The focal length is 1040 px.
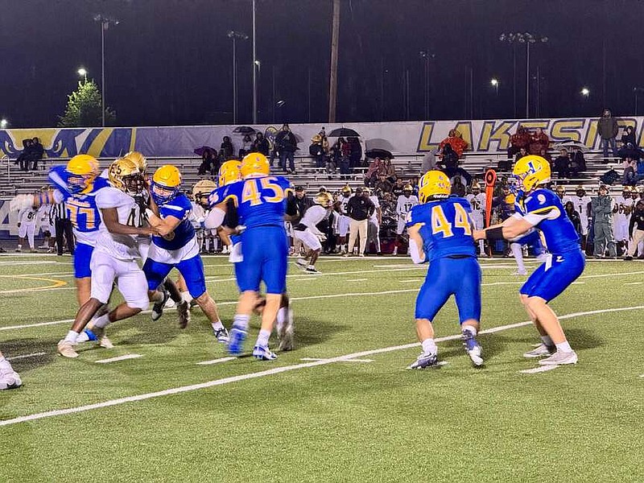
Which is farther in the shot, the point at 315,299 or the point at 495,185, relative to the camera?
the point at 495,185

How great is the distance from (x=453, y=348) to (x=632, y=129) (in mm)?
23034

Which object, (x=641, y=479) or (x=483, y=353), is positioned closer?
(x=641, y=479)

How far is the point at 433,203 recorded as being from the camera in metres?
8.76

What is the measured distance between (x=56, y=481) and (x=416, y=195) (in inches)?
928

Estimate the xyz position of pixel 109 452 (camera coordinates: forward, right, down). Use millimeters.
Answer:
(5684, -1167, 1154)

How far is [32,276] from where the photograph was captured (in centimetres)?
1978

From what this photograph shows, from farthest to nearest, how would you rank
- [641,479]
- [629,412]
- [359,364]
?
[359,364], [629,412], [641,479]

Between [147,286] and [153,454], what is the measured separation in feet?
14.4

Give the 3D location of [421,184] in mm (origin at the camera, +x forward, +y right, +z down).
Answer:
(9086, 871, -497)

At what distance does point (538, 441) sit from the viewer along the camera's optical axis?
19.4 feet

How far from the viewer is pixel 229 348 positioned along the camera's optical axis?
9.11 metres

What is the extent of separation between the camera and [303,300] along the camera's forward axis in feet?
47.6

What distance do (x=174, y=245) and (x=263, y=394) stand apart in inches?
136

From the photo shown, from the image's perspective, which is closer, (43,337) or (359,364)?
(359,364)

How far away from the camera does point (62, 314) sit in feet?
42.3

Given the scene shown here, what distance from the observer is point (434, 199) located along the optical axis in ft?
29.1

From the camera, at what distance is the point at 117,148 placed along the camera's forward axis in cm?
3569

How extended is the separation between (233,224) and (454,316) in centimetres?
396

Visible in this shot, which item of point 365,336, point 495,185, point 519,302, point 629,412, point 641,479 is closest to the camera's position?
point 641,479

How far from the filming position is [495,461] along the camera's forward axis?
5.44 m

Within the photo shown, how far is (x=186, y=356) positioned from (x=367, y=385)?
2.25 metres

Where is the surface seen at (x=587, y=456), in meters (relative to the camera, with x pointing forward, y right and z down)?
(5.54, 1.42, 1.15)
